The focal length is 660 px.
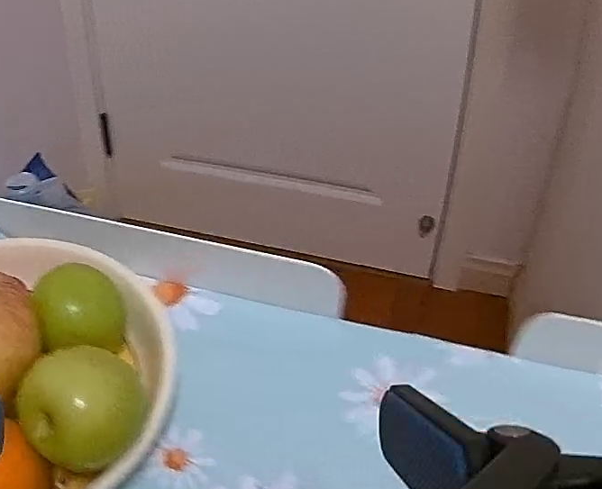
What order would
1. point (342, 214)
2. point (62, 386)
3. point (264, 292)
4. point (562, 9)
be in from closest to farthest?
point (62, 386)
point (264, 292)
point (562, 9)
point (342, 214)

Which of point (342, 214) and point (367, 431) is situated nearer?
point (367, 431)

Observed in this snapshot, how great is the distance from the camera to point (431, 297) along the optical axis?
4.866ft

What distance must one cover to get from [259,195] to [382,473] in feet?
3.90

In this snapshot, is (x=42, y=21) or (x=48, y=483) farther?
(x=42, y=21)

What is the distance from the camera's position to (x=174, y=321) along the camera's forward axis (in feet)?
1.25

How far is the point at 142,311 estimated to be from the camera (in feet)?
1.13

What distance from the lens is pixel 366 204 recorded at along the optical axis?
1420mm

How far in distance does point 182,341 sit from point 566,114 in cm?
100.4

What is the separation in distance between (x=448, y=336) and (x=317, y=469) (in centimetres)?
113.3

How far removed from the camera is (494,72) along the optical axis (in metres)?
1.15

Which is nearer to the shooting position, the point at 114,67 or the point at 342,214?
the point at 114,67

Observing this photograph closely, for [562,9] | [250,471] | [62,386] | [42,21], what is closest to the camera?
[62,386]

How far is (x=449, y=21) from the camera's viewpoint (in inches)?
43.82

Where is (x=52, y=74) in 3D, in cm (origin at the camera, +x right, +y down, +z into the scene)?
(-50.8, -35.7, 129.8)

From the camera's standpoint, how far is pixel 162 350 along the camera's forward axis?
1.050 ft

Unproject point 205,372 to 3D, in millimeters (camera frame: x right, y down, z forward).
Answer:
(-50, 69, 354)

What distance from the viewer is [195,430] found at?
327 mm

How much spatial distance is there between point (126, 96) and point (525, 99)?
817 millimetres

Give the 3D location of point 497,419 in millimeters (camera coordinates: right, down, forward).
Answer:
(106, 91, 337)

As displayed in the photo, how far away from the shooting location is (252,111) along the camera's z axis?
133.3 centimetres

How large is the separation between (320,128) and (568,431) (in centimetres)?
104.9

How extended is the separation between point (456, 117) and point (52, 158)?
0.84 meters
